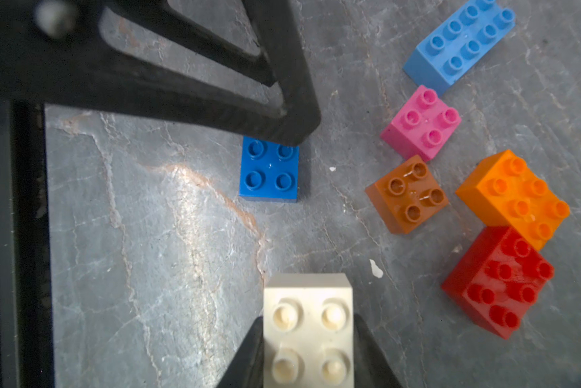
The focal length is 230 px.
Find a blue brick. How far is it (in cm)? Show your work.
Location: (449, 51)
Edges: (442, 23), (477, 61)
Size in the image = √((477 - 442)² + (61 - 23)²) = 52 px
Real size ≈ 3.1 cm
Depth = focal length · real size / size in the image = 230 · 3.1 / 52 = 13.7 cm
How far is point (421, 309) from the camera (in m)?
0.139
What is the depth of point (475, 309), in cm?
12.2
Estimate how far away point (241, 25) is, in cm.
15.8
